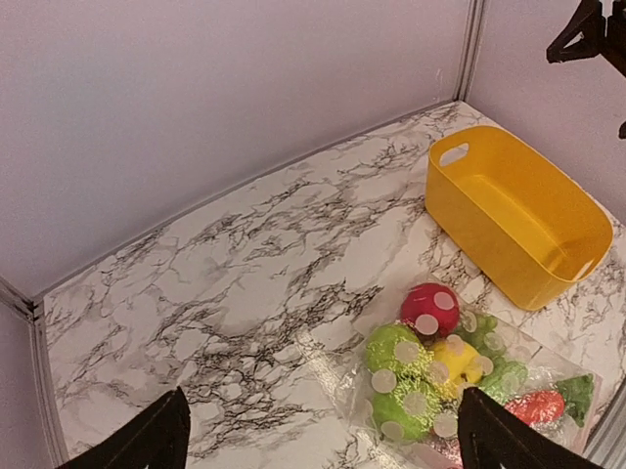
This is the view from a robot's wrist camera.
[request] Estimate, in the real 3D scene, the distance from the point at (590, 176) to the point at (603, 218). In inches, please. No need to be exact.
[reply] 12 inches
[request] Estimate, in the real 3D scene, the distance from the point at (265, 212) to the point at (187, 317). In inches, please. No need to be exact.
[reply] 9 inches
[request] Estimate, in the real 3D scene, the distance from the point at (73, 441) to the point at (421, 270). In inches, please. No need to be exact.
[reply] 24 inches
